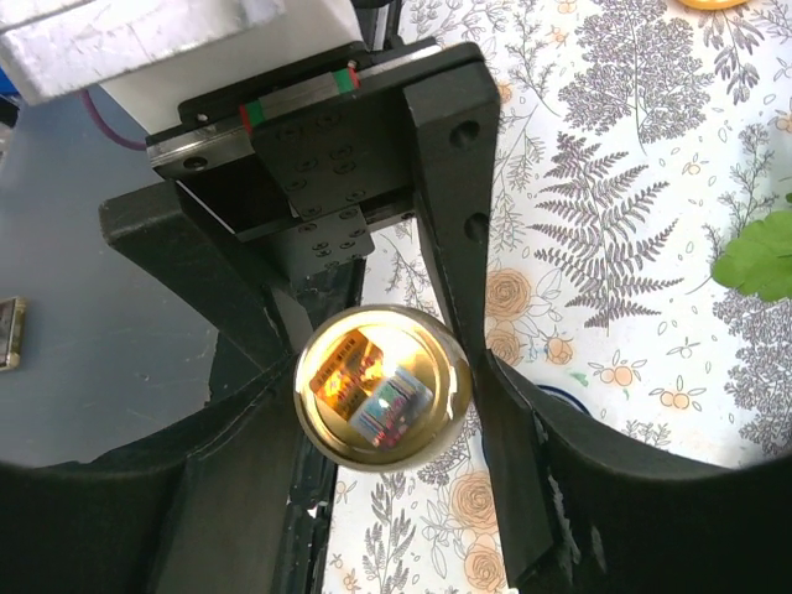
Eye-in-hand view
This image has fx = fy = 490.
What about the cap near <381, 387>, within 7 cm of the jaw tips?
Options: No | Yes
Yes
